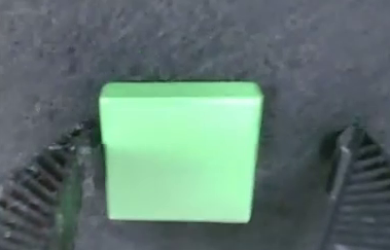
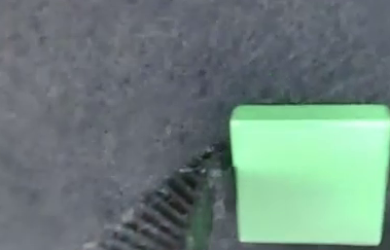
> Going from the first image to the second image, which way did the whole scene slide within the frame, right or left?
right
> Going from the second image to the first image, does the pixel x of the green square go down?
yes
